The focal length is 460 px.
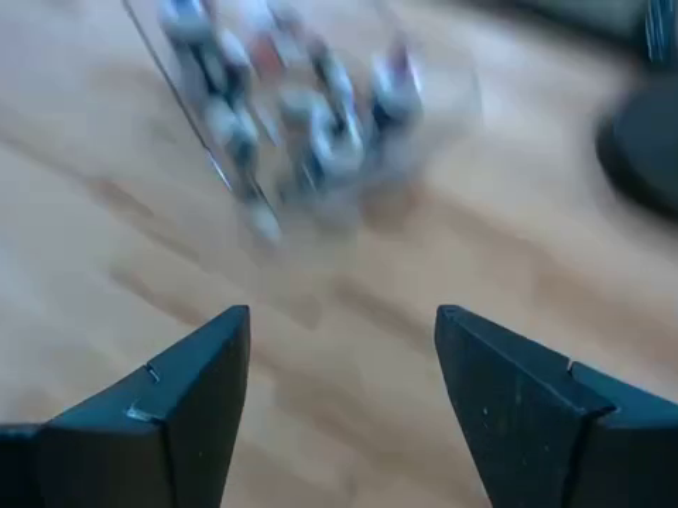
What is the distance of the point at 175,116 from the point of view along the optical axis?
0.391 meters

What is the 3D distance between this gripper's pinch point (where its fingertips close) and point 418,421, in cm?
22.6

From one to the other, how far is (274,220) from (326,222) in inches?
1.61

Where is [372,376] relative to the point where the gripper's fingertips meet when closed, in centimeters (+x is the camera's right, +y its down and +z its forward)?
(1.9, 6.6, 20.9)

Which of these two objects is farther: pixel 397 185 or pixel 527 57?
pixel 527 57

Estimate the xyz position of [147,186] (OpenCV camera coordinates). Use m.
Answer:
(-0.156, -0.055, 0.365)

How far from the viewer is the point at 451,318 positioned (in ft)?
0.325

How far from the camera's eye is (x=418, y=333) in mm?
332

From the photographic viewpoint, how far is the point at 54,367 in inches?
12.13

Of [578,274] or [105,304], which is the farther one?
[578,274]

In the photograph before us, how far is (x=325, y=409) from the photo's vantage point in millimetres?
309

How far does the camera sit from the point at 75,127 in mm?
383

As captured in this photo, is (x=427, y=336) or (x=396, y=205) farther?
(x=396, y=205)

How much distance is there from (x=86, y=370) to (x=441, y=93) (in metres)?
0.363

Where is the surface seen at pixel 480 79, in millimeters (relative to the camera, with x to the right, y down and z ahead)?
(127, -158, 421)

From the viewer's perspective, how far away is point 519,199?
1.237ft

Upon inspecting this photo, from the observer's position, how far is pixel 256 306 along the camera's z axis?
33.3 centimetres

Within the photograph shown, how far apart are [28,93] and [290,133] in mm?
241

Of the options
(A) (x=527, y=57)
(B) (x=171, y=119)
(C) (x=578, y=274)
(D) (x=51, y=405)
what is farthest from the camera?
(A) (x=527, y=57)

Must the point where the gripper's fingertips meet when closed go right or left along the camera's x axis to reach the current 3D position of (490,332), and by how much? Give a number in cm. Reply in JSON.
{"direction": "right", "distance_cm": 2.5}

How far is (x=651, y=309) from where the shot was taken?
347mm

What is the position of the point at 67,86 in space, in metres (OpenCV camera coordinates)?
(-0.246, -0.152, 0.398)

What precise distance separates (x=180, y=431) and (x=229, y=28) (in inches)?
17.60

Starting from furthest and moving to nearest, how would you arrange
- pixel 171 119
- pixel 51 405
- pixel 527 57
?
pixel 527 57 → pixel 171 119 → pixel 51 405

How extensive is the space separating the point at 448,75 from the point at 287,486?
1.186ft

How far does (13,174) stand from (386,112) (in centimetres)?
30.8

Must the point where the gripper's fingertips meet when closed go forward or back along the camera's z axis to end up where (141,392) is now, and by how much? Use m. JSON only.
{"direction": "back", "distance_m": 0.045}
